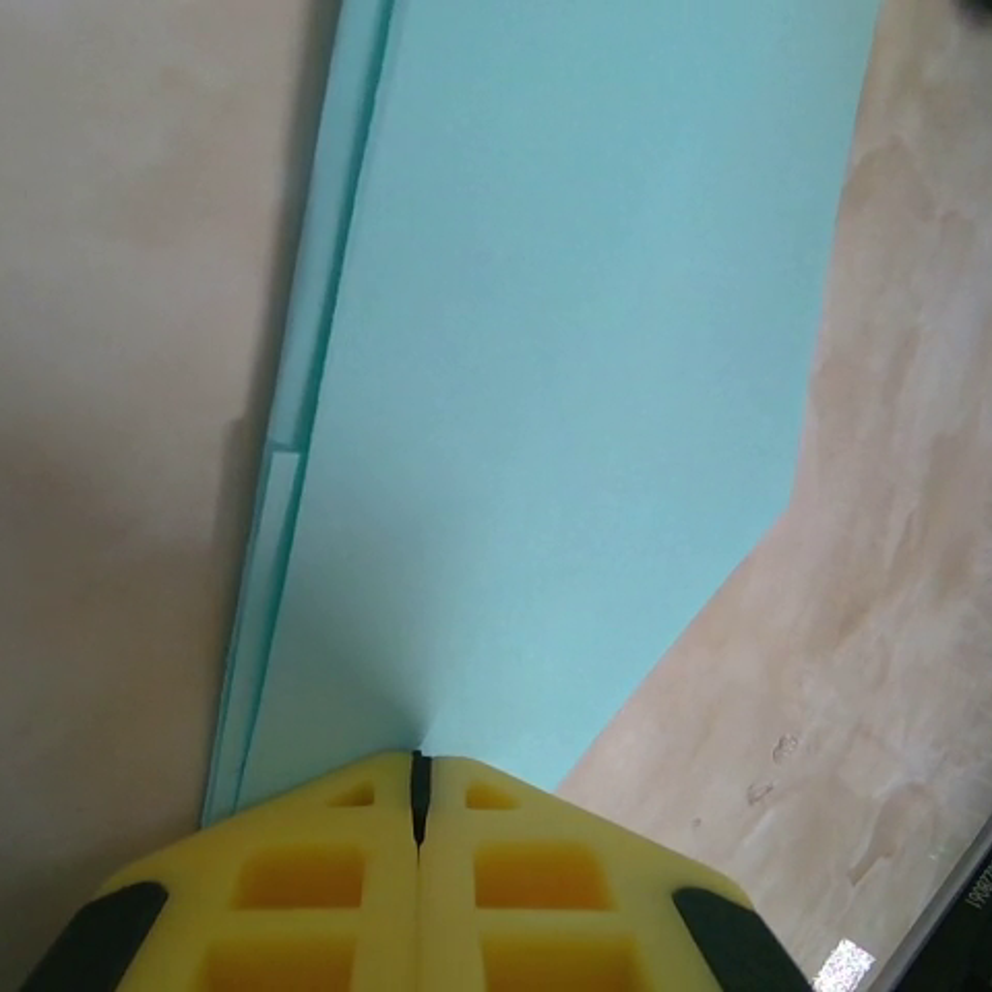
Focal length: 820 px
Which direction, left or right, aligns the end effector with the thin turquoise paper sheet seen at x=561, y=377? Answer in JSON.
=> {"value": "right"}
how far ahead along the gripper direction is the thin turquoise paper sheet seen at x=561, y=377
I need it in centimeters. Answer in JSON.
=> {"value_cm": 1.9}
